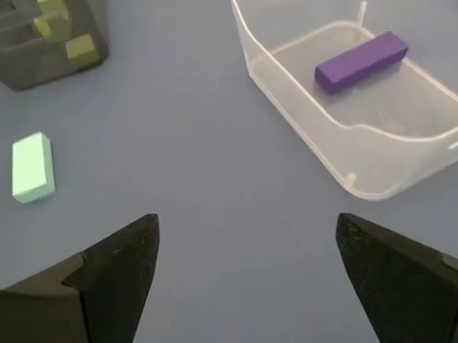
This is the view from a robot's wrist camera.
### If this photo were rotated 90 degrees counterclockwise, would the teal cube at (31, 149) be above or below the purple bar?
below

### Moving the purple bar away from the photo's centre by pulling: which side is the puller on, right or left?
right

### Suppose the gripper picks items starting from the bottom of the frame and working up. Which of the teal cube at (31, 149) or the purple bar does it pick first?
the teal cube

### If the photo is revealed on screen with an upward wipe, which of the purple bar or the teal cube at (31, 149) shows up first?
the teal cube

